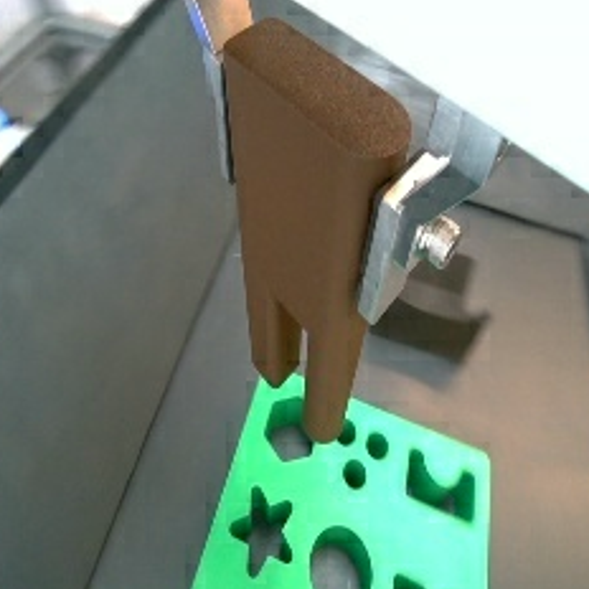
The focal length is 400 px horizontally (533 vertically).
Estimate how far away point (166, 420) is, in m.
0.437
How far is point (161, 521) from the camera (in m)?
0.389
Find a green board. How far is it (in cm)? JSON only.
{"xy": [392, 539], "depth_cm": 34.0}
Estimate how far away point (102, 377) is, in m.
0.395
